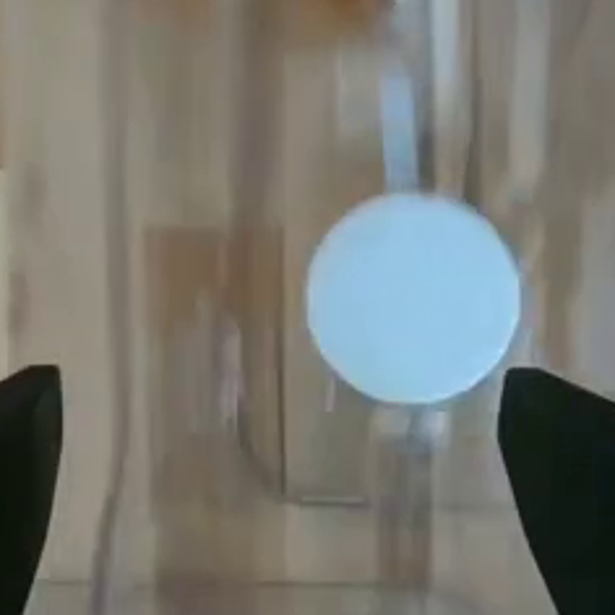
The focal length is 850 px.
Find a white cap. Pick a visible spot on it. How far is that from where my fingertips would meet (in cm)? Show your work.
Where the fingertips would meet: pixel (300, 409), depth: about 11.0 cm
White cap: pixel (415, 290), depth: about 17.3 cm
Ahead = object depth - fingertip depth = 17.3 - 11.0 = 6.3 cm
Right of the fingertips: about 2.9 cm
Down from the fingertips: about -1.3 cm
Straight-line distance = sqrt(ahead^2 + right^2 + down^2) = sqrt(6.3^2 + 2.9^2 + (-1.3)^2) = 7.1 cm
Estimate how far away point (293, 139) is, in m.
0.246
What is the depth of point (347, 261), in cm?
17.5
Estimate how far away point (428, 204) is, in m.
0.171
